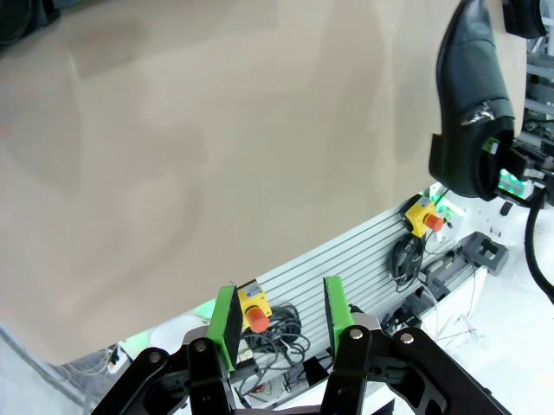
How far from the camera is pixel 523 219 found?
0.627m

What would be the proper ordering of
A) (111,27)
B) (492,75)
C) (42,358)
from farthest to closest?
(42,358)
(492,75)
(111,27)

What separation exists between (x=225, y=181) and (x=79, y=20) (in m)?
0.244

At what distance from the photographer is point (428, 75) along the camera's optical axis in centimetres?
43.8

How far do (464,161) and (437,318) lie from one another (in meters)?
0.839

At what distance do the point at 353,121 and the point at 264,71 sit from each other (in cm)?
15.0

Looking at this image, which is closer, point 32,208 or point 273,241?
point 32,208

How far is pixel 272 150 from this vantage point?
37.5cm

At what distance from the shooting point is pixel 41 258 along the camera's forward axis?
0.950 feet

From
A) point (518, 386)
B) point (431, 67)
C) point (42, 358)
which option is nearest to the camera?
point (42, 358)

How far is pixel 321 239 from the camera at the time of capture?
0.478m

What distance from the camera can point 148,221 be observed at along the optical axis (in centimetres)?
34.0

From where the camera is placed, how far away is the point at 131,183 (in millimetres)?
312

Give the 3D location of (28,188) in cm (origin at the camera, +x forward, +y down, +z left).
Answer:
(25.4, -2.6, 26.3)

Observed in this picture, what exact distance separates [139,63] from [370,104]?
11.95 inches

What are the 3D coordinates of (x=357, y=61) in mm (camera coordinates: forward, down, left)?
(370, -198, -102)

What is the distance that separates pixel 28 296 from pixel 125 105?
269 mm

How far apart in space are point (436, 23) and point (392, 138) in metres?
0.216

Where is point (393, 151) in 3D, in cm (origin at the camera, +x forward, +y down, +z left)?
(47.1, -9.7, -18.2)

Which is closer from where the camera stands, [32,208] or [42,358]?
[32,208]

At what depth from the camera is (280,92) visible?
34.5 cm

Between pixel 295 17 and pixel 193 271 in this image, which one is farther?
pixel 193 271

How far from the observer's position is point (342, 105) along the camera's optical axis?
391mm
